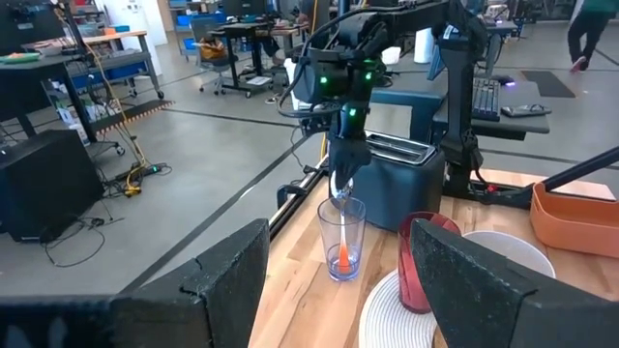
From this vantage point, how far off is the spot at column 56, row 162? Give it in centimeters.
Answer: I'd say 203.9 centimeters.
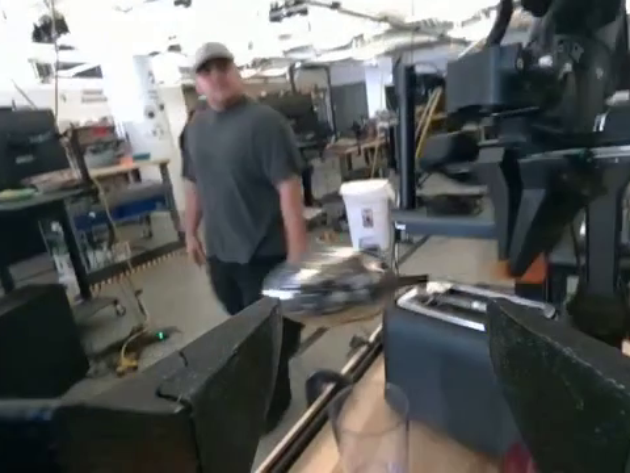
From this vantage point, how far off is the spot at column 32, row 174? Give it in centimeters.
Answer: I'd say 279.7 centimeters.
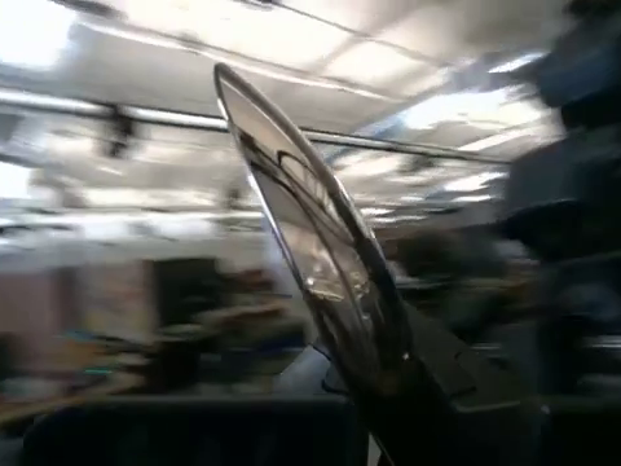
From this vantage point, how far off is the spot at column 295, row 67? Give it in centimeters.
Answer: I'd say 286.1 centimeters.
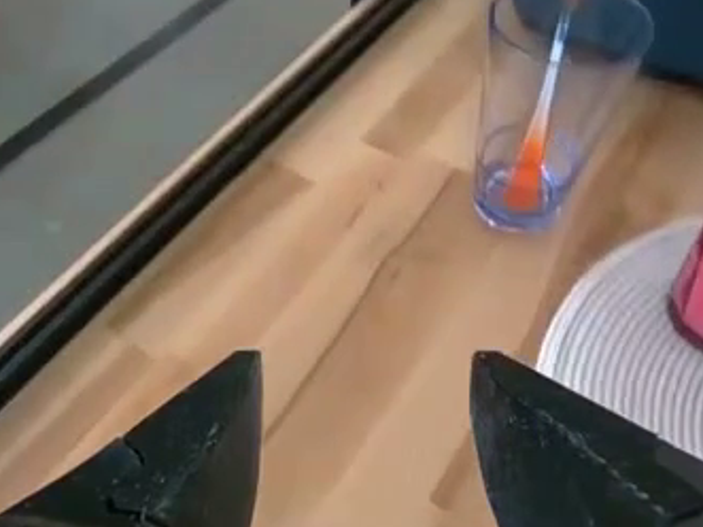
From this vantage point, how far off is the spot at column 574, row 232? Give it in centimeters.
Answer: I'd say 47.4 centimeters.
